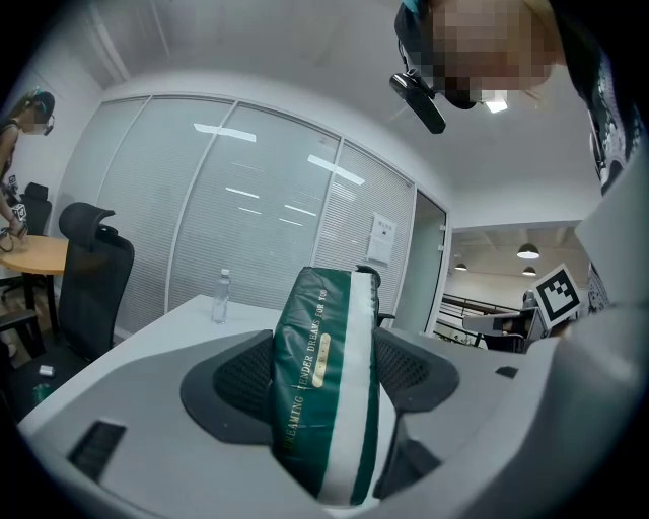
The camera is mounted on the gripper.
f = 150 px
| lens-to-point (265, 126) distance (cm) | 107 |
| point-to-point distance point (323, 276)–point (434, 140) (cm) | 310 |
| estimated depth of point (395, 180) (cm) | 159 |
